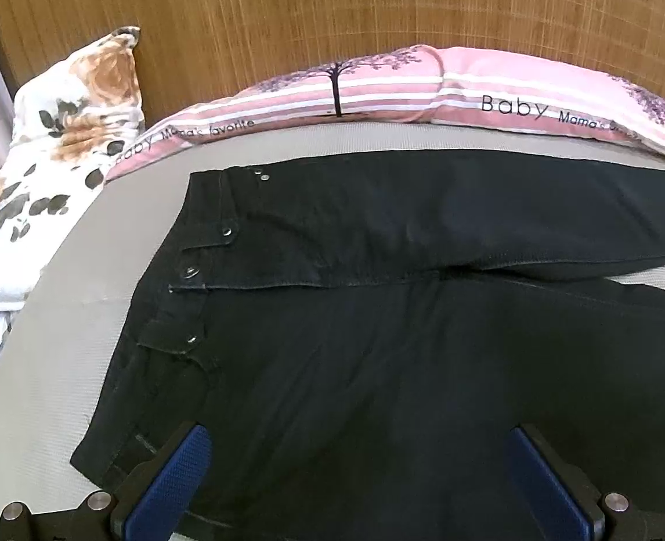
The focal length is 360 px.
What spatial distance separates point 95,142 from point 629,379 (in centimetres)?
85.2

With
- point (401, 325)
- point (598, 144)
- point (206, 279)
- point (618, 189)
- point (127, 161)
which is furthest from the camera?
point (127, 161)

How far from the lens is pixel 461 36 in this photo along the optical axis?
1.635 ft

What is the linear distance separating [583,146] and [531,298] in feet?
1.11

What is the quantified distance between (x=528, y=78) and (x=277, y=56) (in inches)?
16.95

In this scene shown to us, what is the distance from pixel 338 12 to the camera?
0.50 meters

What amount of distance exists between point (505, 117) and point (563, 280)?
0.906ft

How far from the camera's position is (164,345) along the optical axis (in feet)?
0.83

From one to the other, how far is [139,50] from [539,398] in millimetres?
842

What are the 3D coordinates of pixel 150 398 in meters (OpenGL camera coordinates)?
(-0.133, -0.087, -0.222)

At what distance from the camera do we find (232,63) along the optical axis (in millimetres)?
584

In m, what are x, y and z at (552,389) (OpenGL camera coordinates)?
(0.141, -0.072, -0.189)

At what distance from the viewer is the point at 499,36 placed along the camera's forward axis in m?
0.48

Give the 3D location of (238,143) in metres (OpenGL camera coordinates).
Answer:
(-0.137, 0.189, -0.491)

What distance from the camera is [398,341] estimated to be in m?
0.23

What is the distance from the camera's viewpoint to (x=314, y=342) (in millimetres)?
237

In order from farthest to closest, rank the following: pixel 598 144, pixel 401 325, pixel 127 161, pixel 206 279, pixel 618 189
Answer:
1. pixel 127 161
2. pixel 598 144
3. pixel 618 189
4. pixel 206 279
5. pixel 401 325

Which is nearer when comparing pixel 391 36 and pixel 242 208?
pixel 242 208

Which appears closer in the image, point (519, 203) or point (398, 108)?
point (519, 203)

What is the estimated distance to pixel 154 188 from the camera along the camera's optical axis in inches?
18.14

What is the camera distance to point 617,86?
378 millimetres

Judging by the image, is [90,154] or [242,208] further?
[90,154]

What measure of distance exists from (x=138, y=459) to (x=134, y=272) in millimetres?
209
